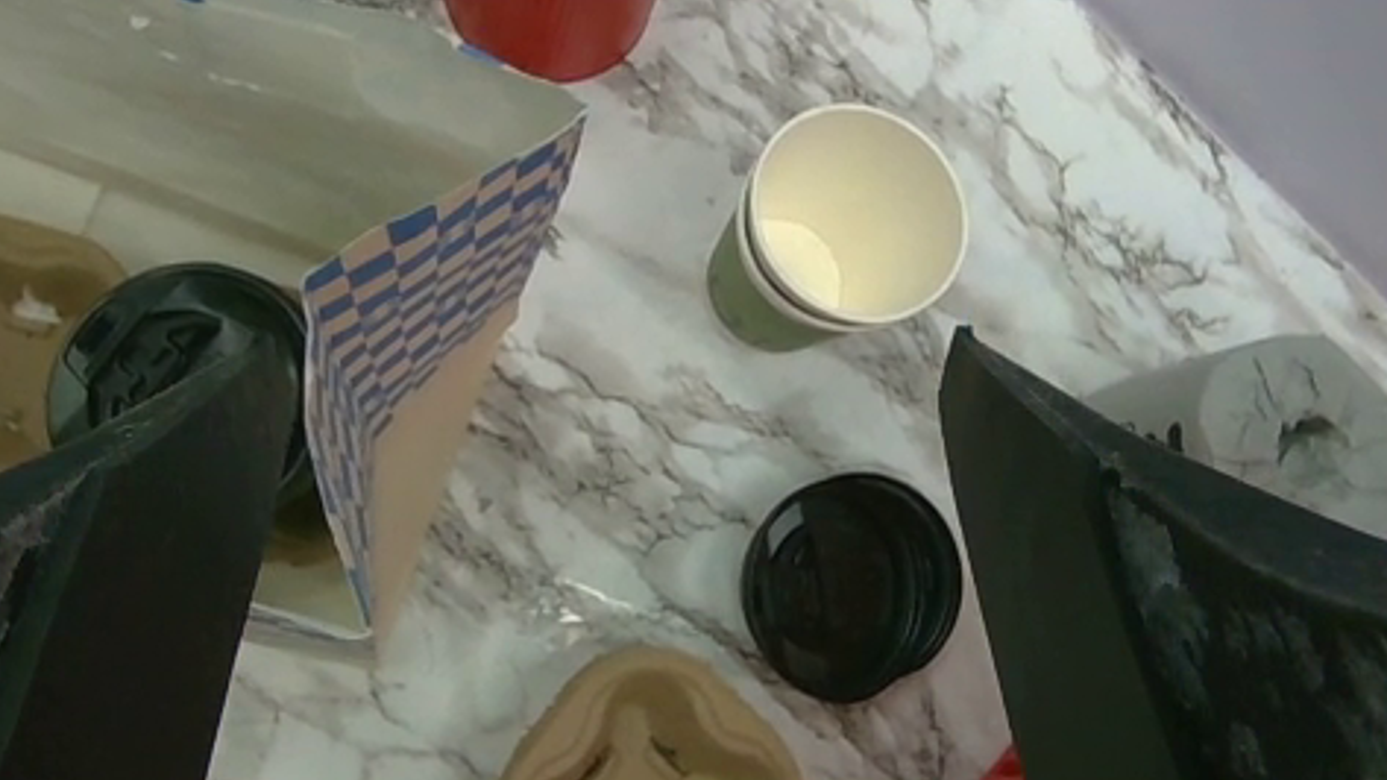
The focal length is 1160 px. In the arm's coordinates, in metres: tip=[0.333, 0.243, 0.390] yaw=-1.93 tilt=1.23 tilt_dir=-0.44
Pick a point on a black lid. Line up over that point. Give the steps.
Black lid: at (848, 567)
Going straight down, the gripper lands at: (459, 564)
Offset right in the image: about 0.170 m
Offset up in the image: about -0.001 m
Image right, in the arm's axes = (cos(yaw), sin(yaw)) = (cos(-1.93), sin(-1.93)) = (-0.352, -0.936)
Image up, in the arm's axes = (-sin(yaw), cos(yaw)) = (0.936, -0.352)
Move = offset right * image right + offset up * image up = 0.170 * (-0.352, -0.936) + (-0.001) * (0.936, -0.352) = (-0.061, -0.159) m
Goal = tip + move = (0.333, 0.243) + (-0.061, -0.159) = (0.272, 0.084) m
Length of the move = sqrt((-0.061)^2 + (-0.159)^2) = 0.170 m
Already lined up (within 0.02 m)? 0.170 >= 0.02, so no
